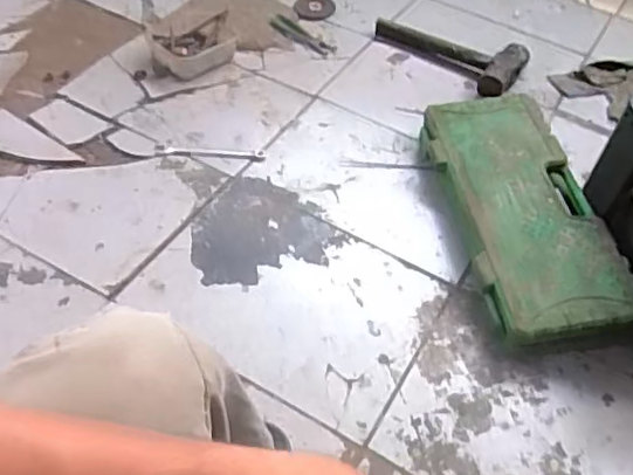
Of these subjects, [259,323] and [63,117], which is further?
[63,117]

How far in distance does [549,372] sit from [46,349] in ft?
2.48

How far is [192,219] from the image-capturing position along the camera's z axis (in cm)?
104.9

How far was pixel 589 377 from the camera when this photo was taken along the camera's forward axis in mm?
922

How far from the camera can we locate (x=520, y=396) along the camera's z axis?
35.13 inches

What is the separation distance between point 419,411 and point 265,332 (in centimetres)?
23.2

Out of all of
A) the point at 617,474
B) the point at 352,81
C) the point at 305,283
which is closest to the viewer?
the point at 617,474

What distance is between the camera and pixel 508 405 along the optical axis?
884 mm

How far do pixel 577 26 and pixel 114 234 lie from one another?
110.1cm

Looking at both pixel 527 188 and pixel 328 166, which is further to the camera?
pixel 328 166

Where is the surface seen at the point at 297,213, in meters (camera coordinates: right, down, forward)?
(-0.030, -0.039, 1.081)

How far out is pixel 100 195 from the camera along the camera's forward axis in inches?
42.32

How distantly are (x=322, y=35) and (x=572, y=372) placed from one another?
2.843 feet

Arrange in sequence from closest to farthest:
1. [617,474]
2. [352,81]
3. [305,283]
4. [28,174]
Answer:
1. [617,474]
2. [305,283]
3. [28,174]
4. [352,81]

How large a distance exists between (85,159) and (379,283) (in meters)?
0.54

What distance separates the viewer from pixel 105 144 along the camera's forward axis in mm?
1161

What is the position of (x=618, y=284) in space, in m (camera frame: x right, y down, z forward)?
(0.412, 0.065, 0.918)

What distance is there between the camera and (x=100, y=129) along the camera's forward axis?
1183 millimetres

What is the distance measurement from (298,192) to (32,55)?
2.048ft

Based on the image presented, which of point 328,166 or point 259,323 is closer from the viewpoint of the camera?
point 259,323

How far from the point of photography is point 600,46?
142.5 centimetres

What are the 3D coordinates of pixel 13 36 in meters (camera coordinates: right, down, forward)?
(-0.608, -0.402, 1.336)

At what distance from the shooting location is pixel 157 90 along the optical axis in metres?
1.27
